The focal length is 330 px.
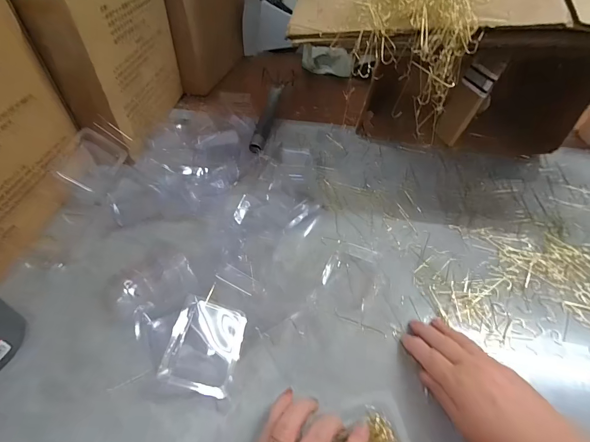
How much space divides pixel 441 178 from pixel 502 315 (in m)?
0.255

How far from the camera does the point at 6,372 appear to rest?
344 millimetres

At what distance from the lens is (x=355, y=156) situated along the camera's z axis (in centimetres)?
61.2

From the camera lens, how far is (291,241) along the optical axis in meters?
0.467

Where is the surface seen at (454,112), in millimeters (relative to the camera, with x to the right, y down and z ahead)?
(298, -204, 613)

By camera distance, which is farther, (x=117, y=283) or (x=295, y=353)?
(x=117, y=283)

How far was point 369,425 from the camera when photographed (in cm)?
30.6

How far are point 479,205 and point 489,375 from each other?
31.2 cm

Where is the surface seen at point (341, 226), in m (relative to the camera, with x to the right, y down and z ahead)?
(0.068, 0.007, 0.491)

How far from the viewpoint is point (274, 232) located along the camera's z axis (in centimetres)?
47.1

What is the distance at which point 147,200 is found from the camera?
0.506 metres

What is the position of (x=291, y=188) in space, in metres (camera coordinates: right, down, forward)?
(-0.007, -0.055, 0.537)

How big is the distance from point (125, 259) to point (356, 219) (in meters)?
0.332

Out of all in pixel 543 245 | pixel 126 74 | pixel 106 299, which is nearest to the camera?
pixel 106 299

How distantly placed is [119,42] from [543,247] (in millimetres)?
709

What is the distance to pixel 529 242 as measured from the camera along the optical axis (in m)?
0.482

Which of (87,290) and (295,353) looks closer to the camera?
(295,353)

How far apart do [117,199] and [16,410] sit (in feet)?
0.942

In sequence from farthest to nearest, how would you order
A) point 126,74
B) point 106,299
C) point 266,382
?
point 126,74
point 106,299
point 266,382

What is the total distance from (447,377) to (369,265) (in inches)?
6.47

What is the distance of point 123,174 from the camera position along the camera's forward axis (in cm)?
52.2

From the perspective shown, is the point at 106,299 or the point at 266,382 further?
the point at 106,299

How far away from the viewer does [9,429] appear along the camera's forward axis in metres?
0.311
